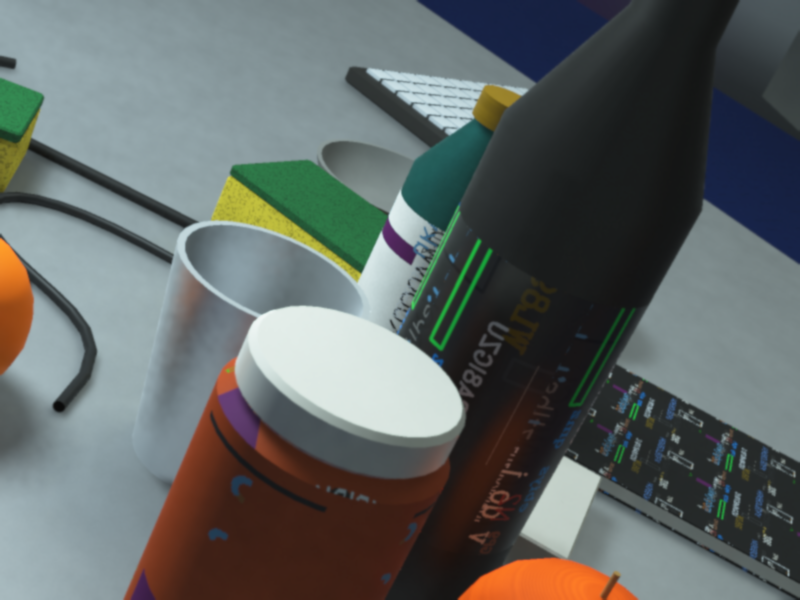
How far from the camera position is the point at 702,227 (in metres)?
1.15

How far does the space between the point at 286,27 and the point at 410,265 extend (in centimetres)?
56.1

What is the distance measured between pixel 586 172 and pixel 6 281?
0.703 feet

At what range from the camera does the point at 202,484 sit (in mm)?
402

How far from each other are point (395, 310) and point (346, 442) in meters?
0.28

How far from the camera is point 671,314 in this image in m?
0.94

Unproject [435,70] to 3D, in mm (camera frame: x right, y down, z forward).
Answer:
(31, -203, 1234)

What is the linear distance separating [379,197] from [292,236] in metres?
0.17

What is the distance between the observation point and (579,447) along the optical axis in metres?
0.69

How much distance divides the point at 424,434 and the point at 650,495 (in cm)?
31.6

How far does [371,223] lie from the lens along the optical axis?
75.7 centimetres

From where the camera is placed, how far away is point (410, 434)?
0.39m

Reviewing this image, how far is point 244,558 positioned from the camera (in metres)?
0.40

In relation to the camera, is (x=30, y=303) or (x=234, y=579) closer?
(x=234, y=579)

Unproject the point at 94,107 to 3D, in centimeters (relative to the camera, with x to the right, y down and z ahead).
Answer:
(-18.3, -11.6, 83.7)

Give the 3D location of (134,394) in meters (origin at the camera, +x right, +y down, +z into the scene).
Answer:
(-0.111, 0.040, 0.585)

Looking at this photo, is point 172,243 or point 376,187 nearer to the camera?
point 172,243

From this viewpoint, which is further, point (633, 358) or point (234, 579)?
point (633, 358)

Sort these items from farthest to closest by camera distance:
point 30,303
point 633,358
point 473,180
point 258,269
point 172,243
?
point 633,358 → point 172,243 → point 258,269 → point 30,303 → point 473,180

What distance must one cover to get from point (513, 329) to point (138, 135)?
423 mm

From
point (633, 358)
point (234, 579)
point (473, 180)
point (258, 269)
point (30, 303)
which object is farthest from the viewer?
point (633, 358)

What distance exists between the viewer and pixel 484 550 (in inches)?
20.13

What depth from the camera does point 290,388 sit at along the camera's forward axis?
0.38 m
